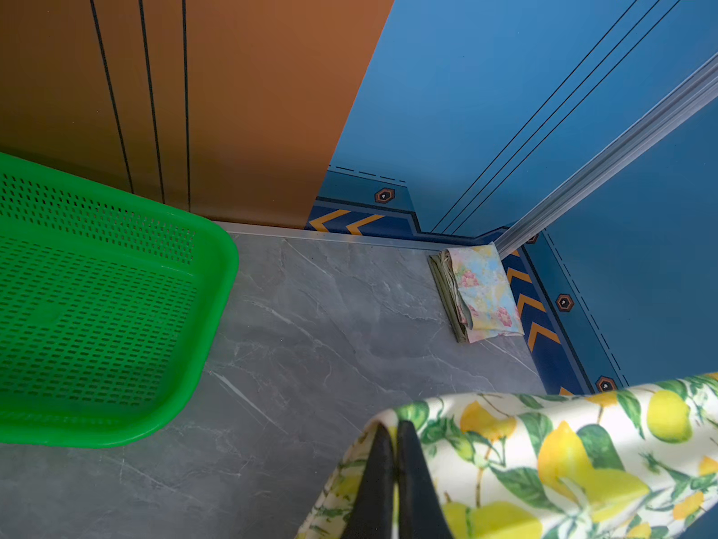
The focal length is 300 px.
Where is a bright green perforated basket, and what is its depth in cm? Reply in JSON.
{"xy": [105, 273], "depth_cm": 41.8}
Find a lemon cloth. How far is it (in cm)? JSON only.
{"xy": [615, 465], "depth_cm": 13.0}
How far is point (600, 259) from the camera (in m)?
0.715
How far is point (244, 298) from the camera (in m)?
0.500
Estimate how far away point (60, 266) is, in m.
0.399
